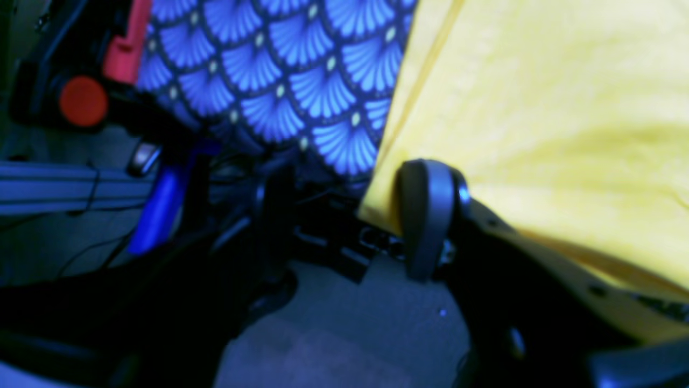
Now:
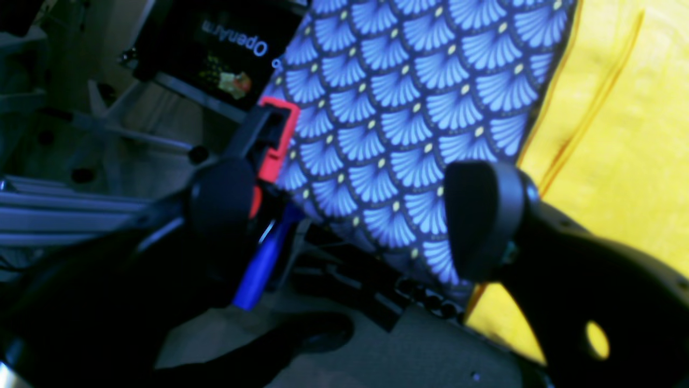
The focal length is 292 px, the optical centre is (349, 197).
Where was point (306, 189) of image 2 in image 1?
[172, 87]
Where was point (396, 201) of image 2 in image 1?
[280, 85]
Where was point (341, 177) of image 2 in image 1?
[213, 65]
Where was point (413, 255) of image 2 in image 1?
[303, 146]
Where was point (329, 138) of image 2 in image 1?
[194, 17]
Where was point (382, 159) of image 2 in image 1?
[260, 35]
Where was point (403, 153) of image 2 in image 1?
[284, 23]
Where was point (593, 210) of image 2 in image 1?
[505, 57]
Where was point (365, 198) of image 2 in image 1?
[243, 87]
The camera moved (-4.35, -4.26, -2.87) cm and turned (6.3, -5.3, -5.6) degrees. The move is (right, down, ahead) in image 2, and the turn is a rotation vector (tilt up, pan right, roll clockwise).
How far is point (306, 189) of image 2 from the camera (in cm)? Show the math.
Match in image 1: (172, 87)
Lens distortion: small
With the camera's turn undone = (172, 87) rotated by (-6.3, 5.3, 5.6) degrees = (221, 113)
Parallax in x = 221 - 306 = -85 px
Pixels from centre = 221 - 349 = -128 px
Depth = (focal length × move right - pixels from centre × move ahead) / parallax = (292 × (-4.35) - (-128) × (-2.87)) / (-85) = (-1270.2 - 367.36) / (-85) = -1637.56 / (-85) = 19.3 cm
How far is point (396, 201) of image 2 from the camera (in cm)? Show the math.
Match in image 1: (280, 85)
Lens distortion: small
With the camera's turn undone = (280, 85) rotated by (-6.3, 5.3, 5.6) degrees = (319, 117)
Parallax in y = 117 - 201 = -84 px
Pixels from centre = 117 - 197 = -80 px
Depth = (focal length × move down - pixels from centre × move ahead) / parallax = (292 × (-4.26) - (-80) × (-2.87)) / (-84) = (-1243.92 - 229.6) / (-84) = -1473.52 / (-84) = 17.5 cm
